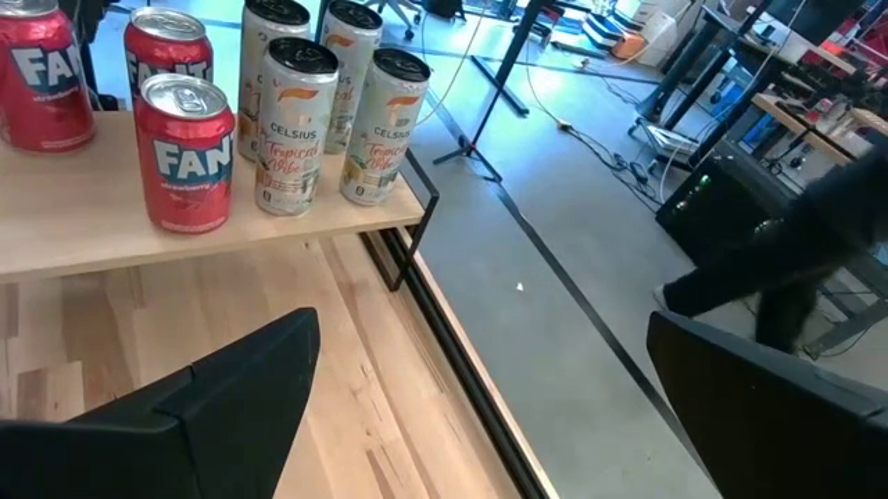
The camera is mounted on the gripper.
<question>How far does the camera sit from the shelf board located at column 78, row 229? Tell me briefly.</question>
<answer>About 0.353 metres.</answer>
<question>Set the gripper width for the dark-topped can located at column 398, row 74: how wide is it? Tell me briefly.</question>
<answer>Approximately 0.053 metres.</answer>
<question>Estimate the distance from the camera to the dark-topped can located at column 398, row 74. Tell me briefly.</question>
<answer>0.392 metres from the camera.</answer>
